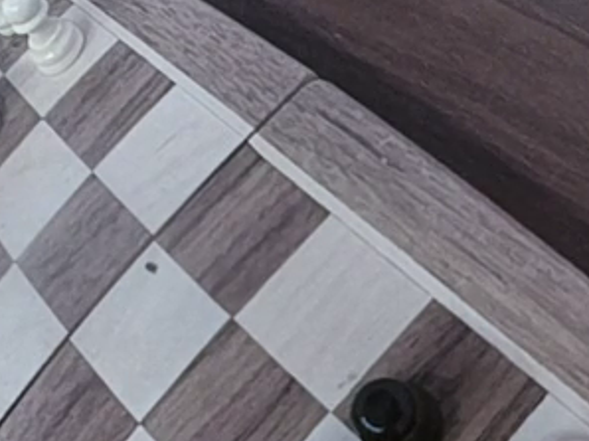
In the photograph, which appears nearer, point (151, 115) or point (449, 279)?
point (449, 279)

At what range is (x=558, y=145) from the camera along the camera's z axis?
16.3cm

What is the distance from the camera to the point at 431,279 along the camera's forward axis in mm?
132

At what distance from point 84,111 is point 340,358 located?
100mm

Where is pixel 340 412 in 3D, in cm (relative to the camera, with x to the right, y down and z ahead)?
(0.9, 3.7, 12.7)

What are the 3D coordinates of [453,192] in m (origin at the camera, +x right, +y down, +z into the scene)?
(0.033, -0.006, 0.139)

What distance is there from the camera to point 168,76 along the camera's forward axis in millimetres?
174

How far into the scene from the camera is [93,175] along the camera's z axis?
16.8 centimetres

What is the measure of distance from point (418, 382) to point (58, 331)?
0.086m

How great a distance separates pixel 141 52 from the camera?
18.1 cm

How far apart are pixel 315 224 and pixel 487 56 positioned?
0.251 feet

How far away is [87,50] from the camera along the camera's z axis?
188mm

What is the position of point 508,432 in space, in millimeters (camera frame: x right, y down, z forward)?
(40, 40, 116)

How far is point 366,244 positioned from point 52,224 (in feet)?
0.270

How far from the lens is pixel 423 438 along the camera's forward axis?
0.112m

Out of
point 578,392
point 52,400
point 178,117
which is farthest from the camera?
point 178,117

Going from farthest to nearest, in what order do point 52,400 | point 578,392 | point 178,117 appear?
point 178,117 > point 52,400 > point 578,392

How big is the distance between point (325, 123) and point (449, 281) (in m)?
0.048

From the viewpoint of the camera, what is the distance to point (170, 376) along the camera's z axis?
14.0cm

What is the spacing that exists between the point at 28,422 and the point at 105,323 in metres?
0.031

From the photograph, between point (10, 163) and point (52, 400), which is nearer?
point (52, 400)

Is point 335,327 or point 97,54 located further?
point 97,54

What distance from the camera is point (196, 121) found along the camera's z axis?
0.165 meters
